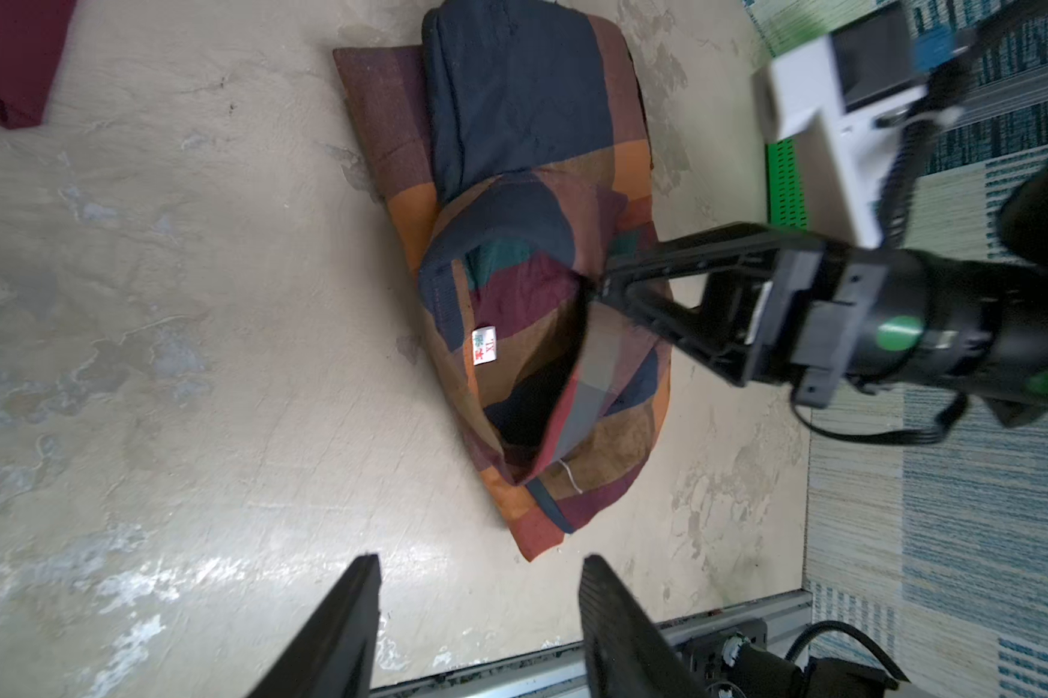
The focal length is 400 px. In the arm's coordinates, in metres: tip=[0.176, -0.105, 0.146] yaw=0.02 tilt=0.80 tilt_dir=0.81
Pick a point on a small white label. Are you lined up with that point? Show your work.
Small white label: pixel (484, 338)
Where the gripper would land, going straight down: (312, 471)
Error right in the image ≈ 0.077 m
Error up in the image ≈ 0.064 m
Image right, in the arm's axes = (cos(yaw), sin(yaw)) = (cos(0.02), sin(0.02)) = (1.000, 0.020)
Image up, in the arm's axes = (-sin(yaw), cos(yaw)) = (-0.020, 1.000)
Move = error right × image right + error up × image up = 0.077 × (1.000, 0.020) + 0.064 × (-0.020, 1.000) = (0.076, 0.066) m
Goal = tip + move = (0.176, -0.105) + (0.076, 0.066) = (0.252, -0.039) m
Length of the move = √(0.076² + 0.066²) = 0.101 m
Lined up (within 0.02 m)? 0.101 ≥ 0.02, so no
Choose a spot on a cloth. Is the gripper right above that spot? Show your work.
Cloth: pixel (11, 28)
Where the gripper would land, going straight down: (312, 471)
Error right in the image ≈ -0.107 m
Error up in the image ≈ 0.153 m
Image right, in the arm's axes = (cos(yaw), sin(yaw)) = (cos(0.02), sin(0.02)) = (1.000, 0.020)
Image up, in the arm's axes = (-sin(yaw), cos(yaw)) = (-0.020, 1.000)
Move = error right × image right + error up × image up = -0.107 × (1.000, 0.020) + 0.153 × (-0.020, 1.000) = (-0.110, 0.151) m
Goal = tip + move = (0.176, -0.105) + (-0.110, 0.151) = (0.066, 0.046) m
Length of the move = √((-0.110)² + 0.151²) = 0.187 m
Lined up (within 0.02 m)? 0.187 ≥ 0.02, so no
